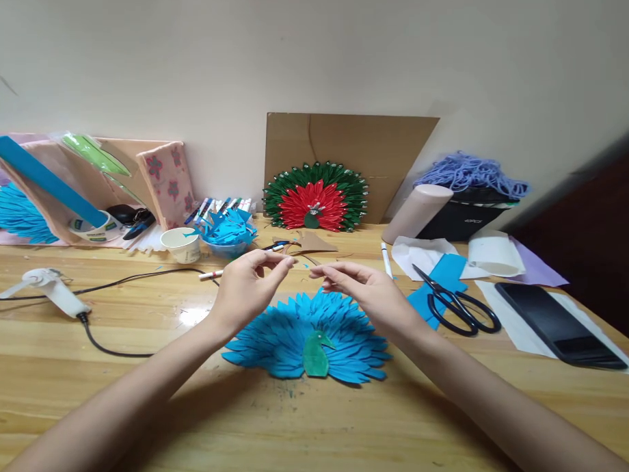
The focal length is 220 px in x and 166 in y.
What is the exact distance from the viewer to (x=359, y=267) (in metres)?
0.27

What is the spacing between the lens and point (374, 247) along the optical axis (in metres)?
0.53

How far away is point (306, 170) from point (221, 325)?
42.4 cm

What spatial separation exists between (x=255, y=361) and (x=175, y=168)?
1.506ft

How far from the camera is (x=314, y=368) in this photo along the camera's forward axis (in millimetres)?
281

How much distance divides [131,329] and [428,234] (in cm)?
61.6

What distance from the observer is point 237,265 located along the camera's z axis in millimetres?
212

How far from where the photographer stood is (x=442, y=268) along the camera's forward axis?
1.628 feet

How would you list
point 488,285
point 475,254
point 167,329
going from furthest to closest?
point 475,254 > point 488,285 > point 167,329

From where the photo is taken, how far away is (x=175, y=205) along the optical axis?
1.306 feet

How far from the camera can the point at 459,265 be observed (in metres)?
0.52

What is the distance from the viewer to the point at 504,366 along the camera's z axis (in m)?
0.36

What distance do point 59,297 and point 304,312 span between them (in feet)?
1.21

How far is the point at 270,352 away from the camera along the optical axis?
0.918ft

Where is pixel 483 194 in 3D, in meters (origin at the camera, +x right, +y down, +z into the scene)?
(0.309, -0.105, 0.498)

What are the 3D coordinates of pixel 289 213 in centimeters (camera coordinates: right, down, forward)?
(-6.2, -7.1, 51.4)

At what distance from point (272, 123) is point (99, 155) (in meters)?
0.34

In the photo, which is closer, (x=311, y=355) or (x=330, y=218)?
(x=311, y=355)

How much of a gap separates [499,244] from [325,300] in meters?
0.42

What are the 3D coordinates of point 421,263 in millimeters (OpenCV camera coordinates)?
(208, 74, 501)

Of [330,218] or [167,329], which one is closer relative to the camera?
[167,329]

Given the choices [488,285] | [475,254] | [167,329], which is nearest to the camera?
[167,329]
